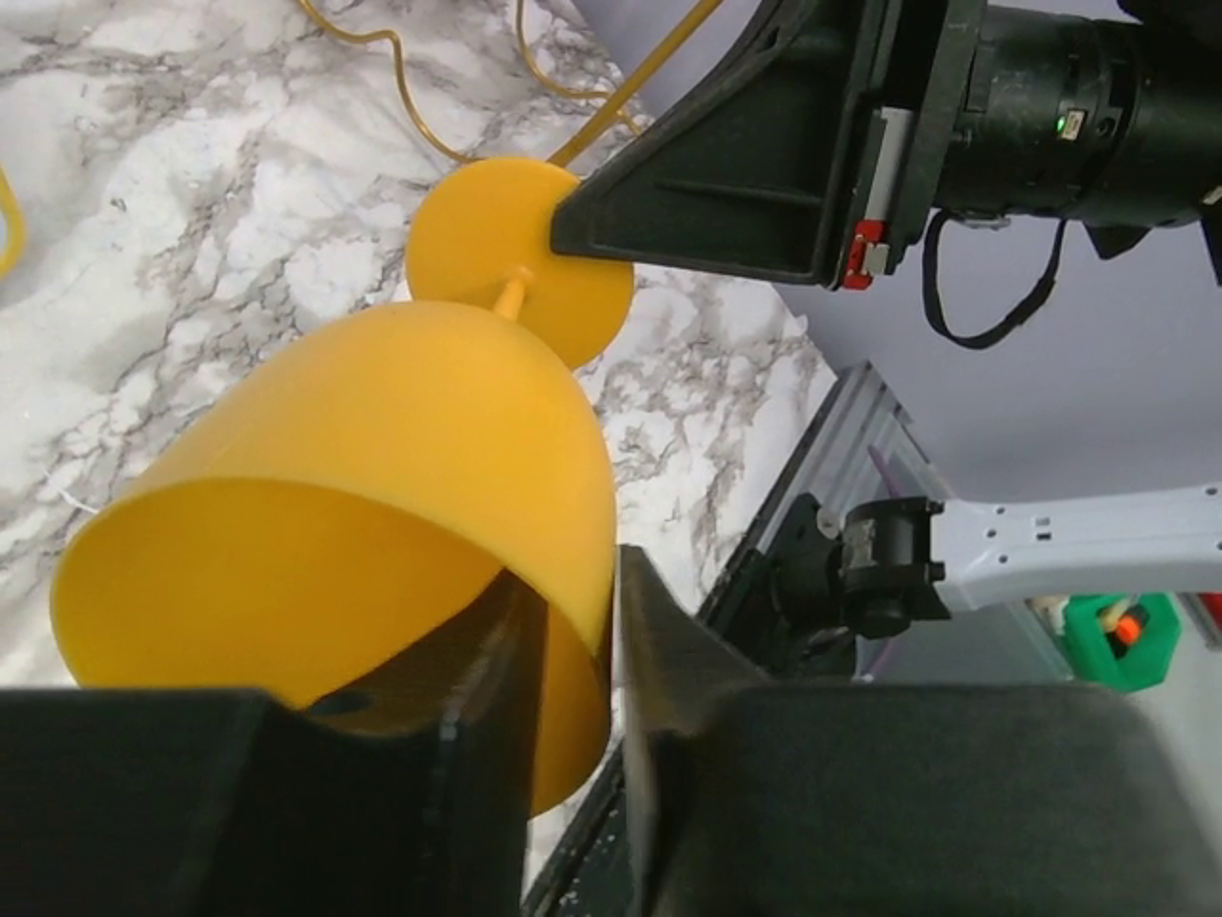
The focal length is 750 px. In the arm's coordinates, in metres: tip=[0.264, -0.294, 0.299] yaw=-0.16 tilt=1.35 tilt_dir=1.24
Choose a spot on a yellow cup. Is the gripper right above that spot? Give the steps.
Yellow cup: at (413, 453)
Where the gripper would land: (244, 697)
Offset right in the picture ≈ -0.046 m, ignoring height (the point only appears right of the landing spot because of the viewpoint)
Offset up in the picture ≈ 0.003 m
Picture right, in the arm's axes = (cos(yaw), sin(yaw)) = (cos(-0.16), sin(-0.16)) = (0.987, -0.159)
Picture up, in the arm's axes = (-sin(yaw), cos(yaw)) = (0.159, 0.987)
Move = offset right × picture right + offset up × picture up = -0.046 × (0.987, -0.159) + 0.003 × (0.159, 0.987) = (-0.045, 0.010) m
Goal = tip + move = (0.264, -0.294) + (-0.045, 0.010) = (0.219, -0.284) m
Distance to move = √((-0.045)² + 0.010²) = 0.046 m
Lined up (within 0.02 m)? 0.046 ≥ 0.02, so no
